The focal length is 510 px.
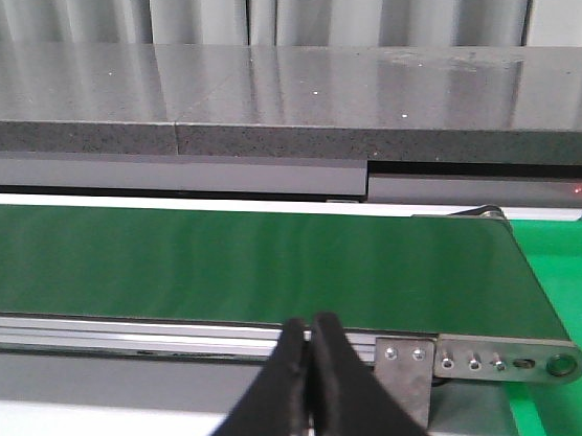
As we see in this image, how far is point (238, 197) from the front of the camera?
639 millimetres

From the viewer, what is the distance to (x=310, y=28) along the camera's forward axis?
3.998 feet

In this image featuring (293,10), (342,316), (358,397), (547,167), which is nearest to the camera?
(358,397)

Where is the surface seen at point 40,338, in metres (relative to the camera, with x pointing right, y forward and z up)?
(-0.151, 0.320, -0.073)

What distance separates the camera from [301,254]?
0.370 meters

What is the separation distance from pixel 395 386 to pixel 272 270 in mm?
109

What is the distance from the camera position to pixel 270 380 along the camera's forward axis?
0.086 m

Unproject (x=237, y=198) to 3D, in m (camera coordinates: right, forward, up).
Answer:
(-0.067, 0.640, 0.025)

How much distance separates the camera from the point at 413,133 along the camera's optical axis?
0.559 m

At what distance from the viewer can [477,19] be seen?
117.7 cm

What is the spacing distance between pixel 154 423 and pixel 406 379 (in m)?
0.159

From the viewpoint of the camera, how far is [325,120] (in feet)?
1.948

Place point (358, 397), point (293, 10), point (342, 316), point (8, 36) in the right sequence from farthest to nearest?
1. point (8, 36)
2. point (293, 10)
3. point (342, 316)
4. point (358, 397)

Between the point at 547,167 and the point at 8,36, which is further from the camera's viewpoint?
the point at 8,36

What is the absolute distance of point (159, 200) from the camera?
638 millimetres

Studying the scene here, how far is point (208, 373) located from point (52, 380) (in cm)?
10.6

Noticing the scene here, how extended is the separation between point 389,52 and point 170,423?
912 mm

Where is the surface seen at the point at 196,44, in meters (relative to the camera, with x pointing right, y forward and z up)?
(-0.219, 1.202, 0.402)

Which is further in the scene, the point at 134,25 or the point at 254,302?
the point at 134,25

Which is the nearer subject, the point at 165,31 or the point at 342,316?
the point at 342,316

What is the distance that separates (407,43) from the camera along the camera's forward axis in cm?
123.6

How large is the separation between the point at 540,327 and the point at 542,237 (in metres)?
0.219

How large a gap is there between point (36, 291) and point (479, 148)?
44.7 centimetres
